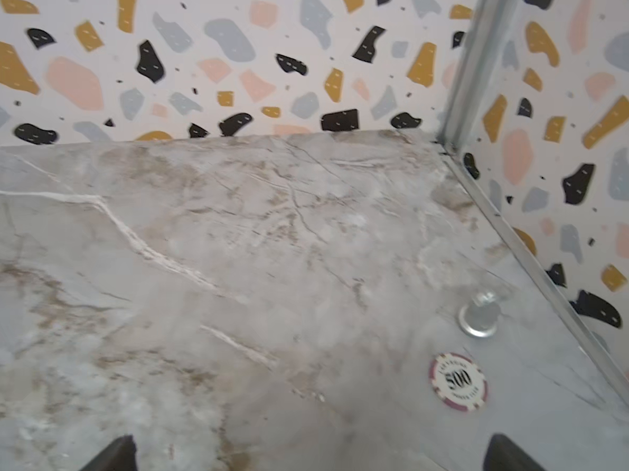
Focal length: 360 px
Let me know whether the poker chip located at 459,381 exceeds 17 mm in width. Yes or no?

yes

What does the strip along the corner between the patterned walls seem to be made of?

Grey metal, or something like it

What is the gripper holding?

Nothing

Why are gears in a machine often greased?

Grease reduces friction and wear between the gear teeth.

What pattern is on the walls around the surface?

Terrazzo-style coloured flecks on white

